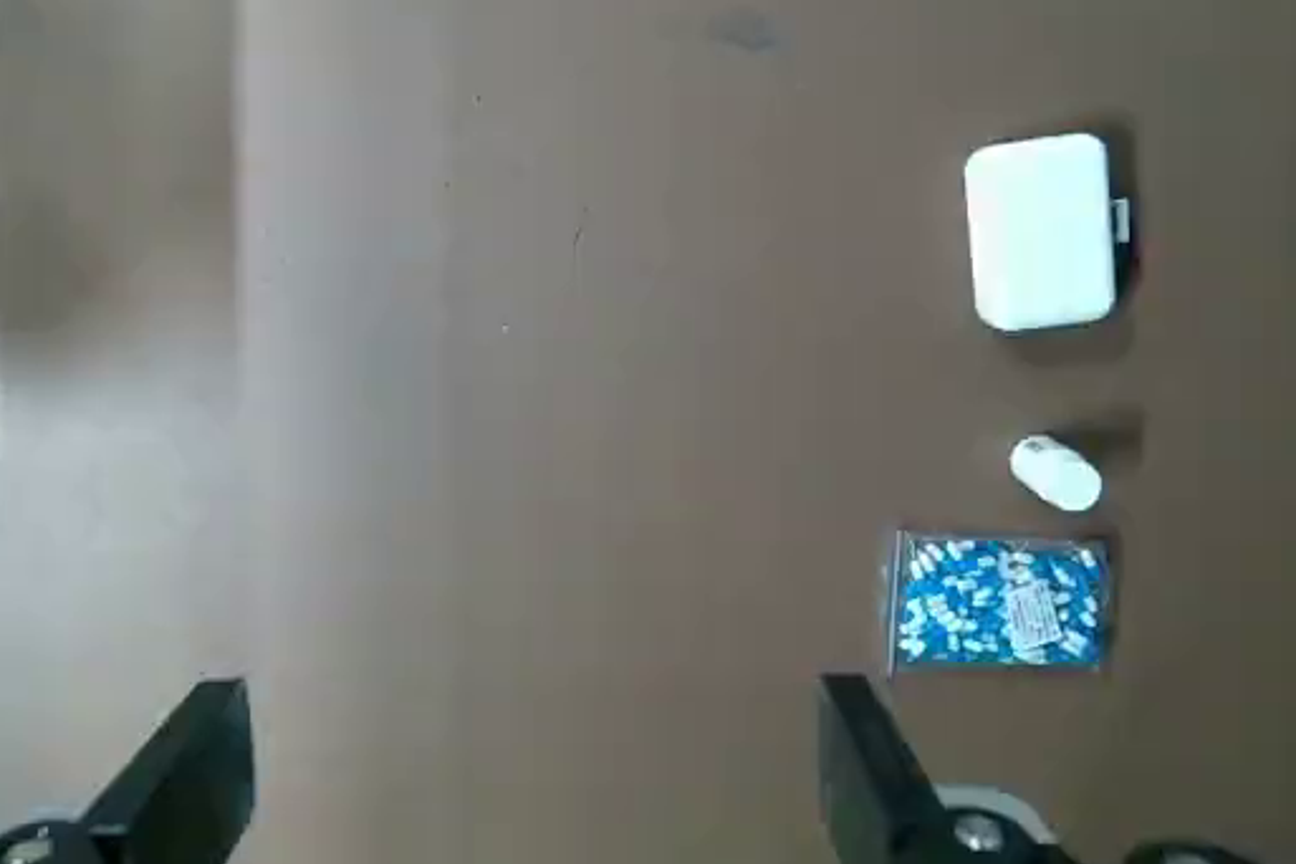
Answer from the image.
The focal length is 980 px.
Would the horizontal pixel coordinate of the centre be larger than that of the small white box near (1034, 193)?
no

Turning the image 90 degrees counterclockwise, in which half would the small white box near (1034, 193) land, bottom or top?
top

